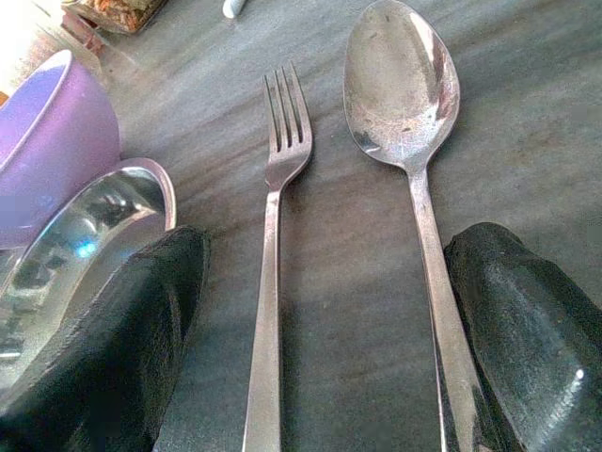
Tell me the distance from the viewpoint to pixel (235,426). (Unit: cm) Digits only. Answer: 10.5
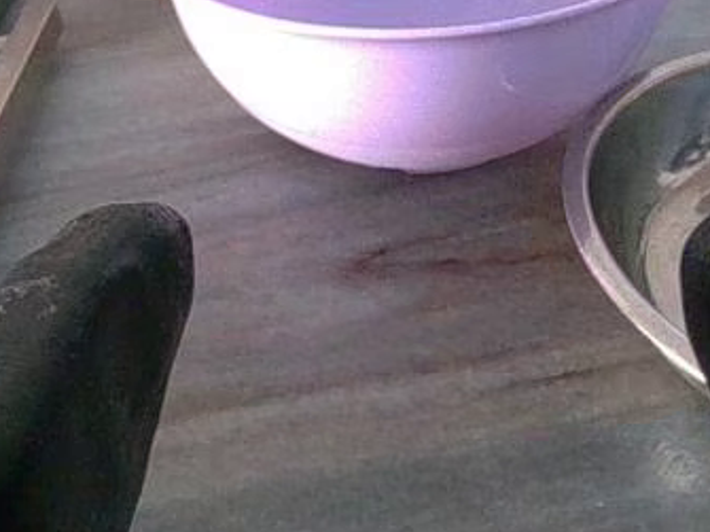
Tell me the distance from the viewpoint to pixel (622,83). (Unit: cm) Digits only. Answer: 20.6
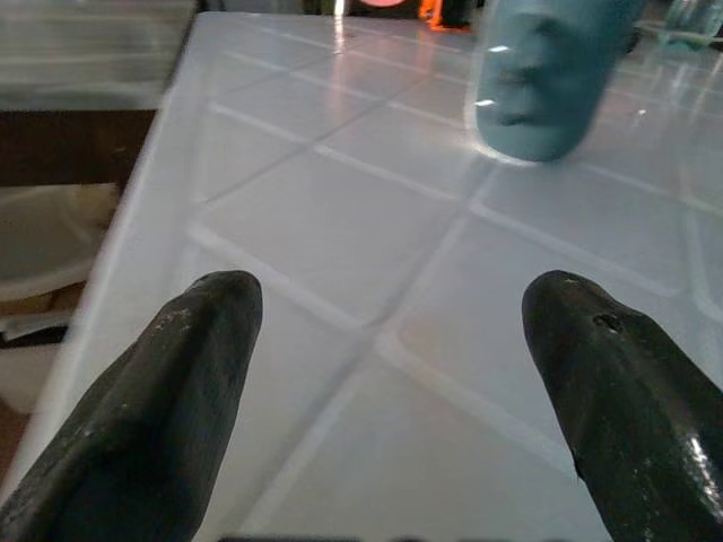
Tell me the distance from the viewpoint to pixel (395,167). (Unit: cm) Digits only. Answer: 25.3
